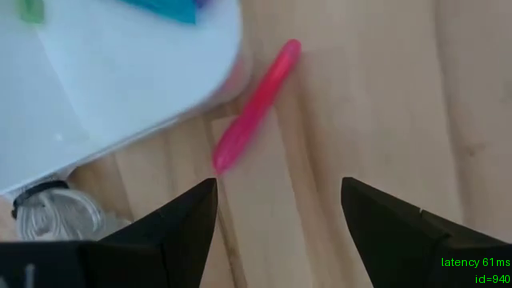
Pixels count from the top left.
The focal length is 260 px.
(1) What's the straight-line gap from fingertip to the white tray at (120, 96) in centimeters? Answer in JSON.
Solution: {"result_cm": 12.4}
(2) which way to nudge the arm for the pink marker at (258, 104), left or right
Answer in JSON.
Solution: {"result": "left"}
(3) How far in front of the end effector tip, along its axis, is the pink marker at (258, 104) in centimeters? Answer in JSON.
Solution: {"result_cm": 5.7}
